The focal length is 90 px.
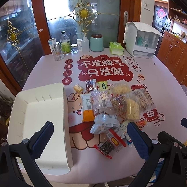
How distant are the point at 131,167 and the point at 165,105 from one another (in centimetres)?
34.9

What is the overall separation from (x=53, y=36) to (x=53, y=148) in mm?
781

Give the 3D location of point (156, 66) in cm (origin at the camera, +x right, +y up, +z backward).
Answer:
(51.4, 22.6, -56.9)

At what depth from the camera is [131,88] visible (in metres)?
0.420

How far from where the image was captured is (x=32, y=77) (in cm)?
49.1

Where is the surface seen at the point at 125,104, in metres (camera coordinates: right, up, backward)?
(0.122, -0.039, -0.317)

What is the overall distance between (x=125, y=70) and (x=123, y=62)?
9.6 centimetres

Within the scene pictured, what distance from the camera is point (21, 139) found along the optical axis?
0.241 metres

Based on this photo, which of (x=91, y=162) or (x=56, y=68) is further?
(x=56, y=68)

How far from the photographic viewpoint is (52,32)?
1.804 feet

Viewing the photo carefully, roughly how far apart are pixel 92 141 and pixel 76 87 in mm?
243

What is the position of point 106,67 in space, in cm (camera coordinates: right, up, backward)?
(7.6, 15.6, -52.1)

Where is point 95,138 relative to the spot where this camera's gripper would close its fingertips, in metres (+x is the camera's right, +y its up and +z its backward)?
(0.014, -0.117, -0.150)

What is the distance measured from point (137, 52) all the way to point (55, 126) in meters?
0.738

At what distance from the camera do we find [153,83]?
446mm

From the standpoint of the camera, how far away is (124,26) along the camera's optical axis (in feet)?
1.838

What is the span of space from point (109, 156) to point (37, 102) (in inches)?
15.24

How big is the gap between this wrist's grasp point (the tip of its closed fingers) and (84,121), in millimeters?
201

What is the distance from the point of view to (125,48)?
2.362 feet

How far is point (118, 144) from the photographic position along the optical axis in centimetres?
23.1

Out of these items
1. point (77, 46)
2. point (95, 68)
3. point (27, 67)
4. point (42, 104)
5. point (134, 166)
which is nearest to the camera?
point (134, 166)

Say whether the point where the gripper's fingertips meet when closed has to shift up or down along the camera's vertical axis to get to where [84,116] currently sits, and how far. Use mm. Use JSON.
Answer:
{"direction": "down", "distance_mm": 42}

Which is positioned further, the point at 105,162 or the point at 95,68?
the point at 95,68

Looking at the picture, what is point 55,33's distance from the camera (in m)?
0.564

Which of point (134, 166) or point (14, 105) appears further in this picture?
point (14, 105)

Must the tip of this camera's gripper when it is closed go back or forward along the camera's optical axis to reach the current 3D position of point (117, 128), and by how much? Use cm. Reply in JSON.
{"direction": "forward", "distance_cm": 11.6}

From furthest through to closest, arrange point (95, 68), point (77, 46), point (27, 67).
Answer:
point (27, 67), point (77, 46), point (95, 68)
